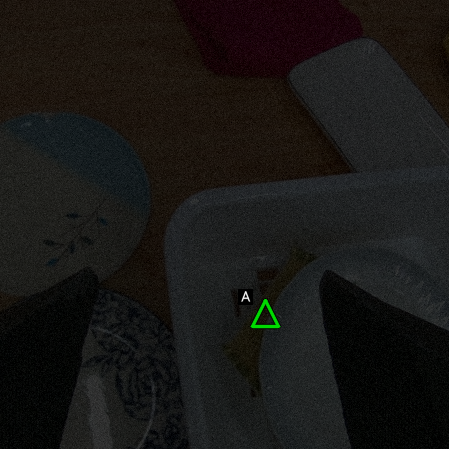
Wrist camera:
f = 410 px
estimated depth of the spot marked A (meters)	0.382
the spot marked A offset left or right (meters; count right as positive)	+0.053
